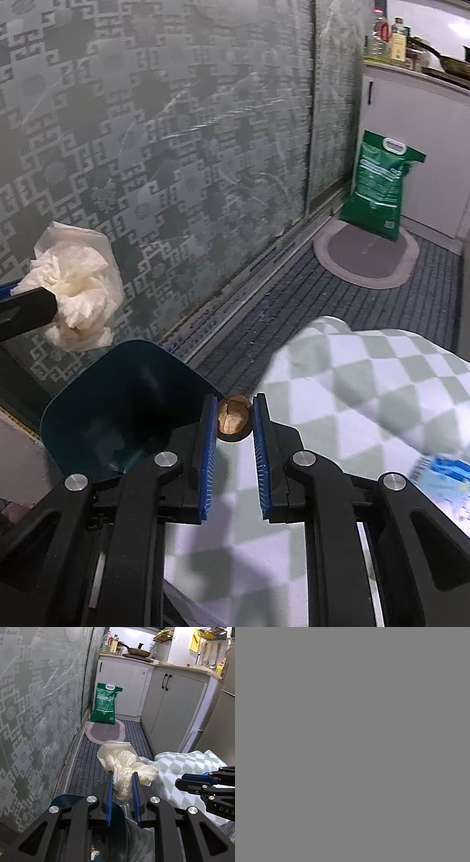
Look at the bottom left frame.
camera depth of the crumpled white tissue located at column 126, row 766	0.14 metres
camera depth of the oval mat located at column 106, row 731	1.21 metres
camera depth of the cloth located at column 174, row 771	0.26 metres
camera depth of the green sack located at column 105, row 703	1.25 metres
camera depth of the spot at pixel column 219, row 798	0.09 metres
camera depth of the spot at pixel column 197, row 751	0.37 metres
